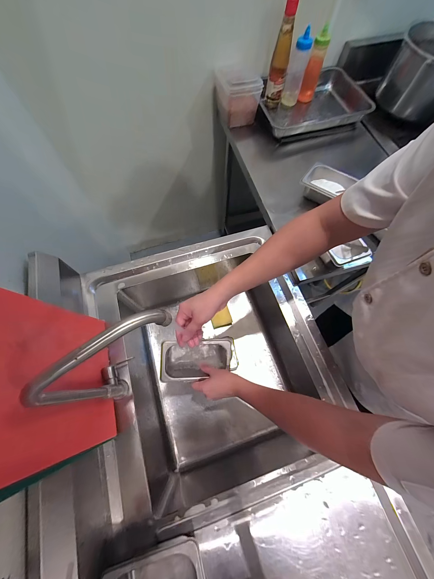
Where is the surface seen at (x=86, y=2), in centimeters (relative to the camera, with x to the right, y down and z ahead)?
(-33.7, -73.8, 55.0)

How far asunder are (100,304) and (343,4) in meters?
1.179

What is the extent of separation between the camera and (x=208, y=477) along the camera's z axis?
49.6 centimetres

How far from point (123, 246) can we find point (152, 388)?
0.863 meters

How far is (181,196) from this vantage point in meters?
1.171

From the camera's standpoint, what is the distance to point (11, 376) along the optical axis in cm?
29.1

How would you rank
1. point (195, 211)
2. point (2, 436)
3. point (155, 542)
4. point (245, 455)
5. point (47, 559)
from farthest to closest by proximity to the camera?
point (195, 211) > point (245, 455) > point (155, 542) > point (47, 559) > point (2, 436)

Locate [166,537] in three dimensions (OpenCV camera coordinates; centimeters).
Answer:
(-9.3, 45.7, 39.5)

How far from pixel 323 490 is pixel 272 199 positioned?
2.609ft

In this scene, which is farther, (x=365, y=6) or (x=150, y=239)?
(x=150, y=239)

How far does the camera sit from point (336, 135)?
0.799m

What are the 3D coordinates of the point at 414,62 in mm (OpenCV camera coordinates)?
(641, -736, 694)

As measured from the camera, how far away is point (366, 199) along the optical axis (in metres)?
0.302

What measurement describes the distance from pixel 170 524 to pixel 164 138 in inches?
46.52

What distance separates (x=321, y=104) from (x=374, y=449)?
3.689 ft

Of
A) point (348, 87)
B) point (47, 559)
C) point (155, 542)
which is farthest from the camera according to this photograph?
point (348, 87)

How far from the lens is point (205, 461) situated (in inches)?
24.00

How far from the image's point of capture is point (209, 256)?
62.3cm

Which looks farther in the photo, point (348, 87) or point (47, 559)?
point (348, 87)

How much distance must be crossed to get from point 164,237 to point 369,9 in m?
1.194

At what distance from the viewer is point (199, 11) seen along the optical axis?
19.84 inches

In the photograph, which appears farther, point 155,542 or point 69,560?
point 155,542

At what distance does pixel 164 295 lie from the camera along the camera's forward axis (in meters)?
0.729
